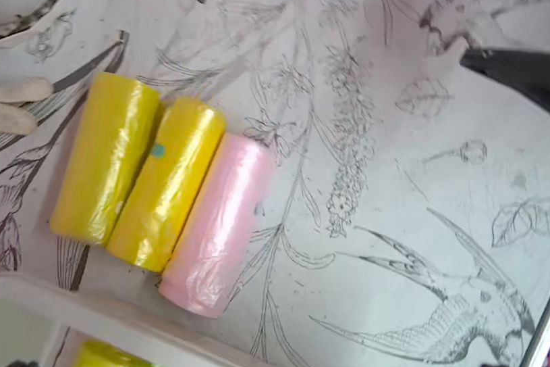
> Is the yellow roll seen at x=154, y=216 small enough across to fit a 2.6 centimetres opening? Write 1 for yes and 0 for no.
0
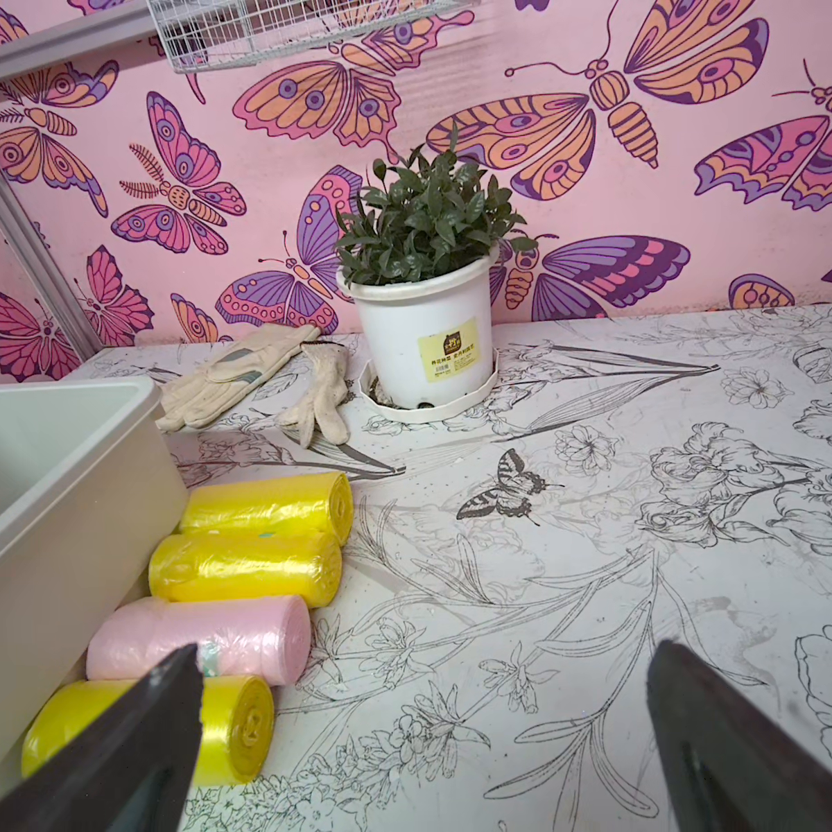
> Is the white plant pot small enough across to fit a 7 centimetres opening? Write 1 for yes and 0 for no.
0
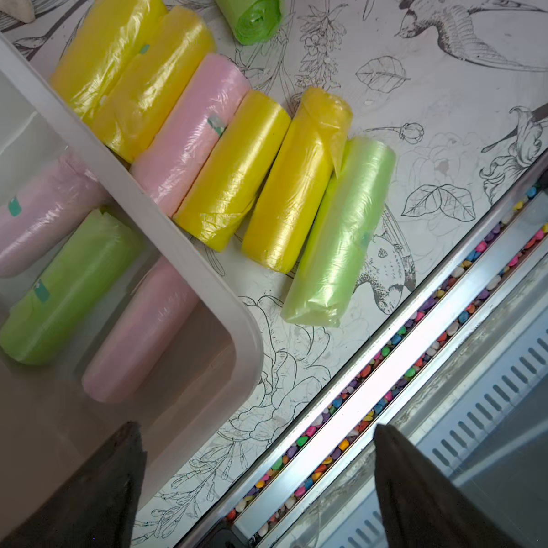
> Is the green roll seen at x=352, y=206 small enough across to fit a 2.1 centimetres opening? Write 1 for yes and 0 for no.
0
